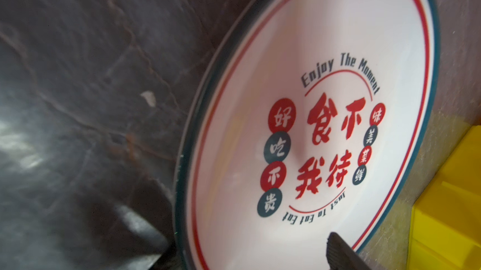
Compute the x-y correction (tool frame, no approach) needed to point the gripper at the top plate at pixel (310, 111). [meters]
Right 0.030 meters / up 0.052 meters.
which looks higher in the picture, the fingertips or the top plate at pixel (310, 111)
The top plate at pixel (310, 111).
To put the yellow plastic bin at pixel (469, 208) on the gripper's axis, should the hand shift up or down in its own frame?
Down.
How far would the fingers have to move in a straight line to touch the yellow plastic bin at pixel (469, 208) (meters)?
Approximately 0.350 meters.
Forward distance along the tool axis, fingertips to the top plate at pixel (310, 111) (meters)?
Approximately 0.040 meters.
